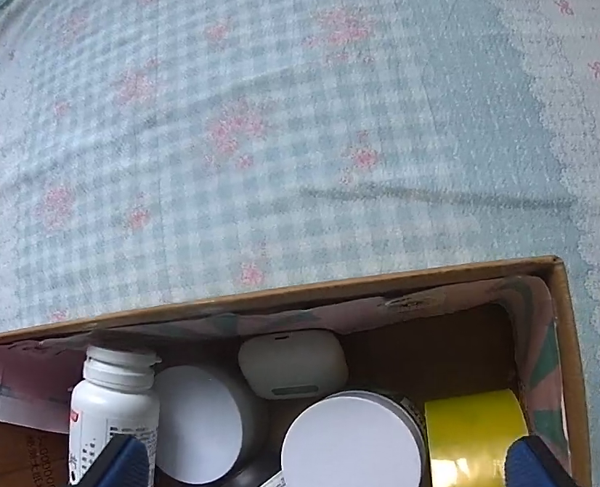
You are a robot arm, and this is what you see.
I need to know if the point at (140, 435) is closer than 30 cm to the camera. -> yes
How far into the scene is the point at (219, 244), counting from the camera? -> 27.8 cm
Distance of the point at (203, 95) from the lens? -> 30.6 cm
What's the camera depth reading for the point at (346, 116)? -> 27.1 cm
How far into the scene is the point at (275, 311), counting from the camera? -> 16.9 cm
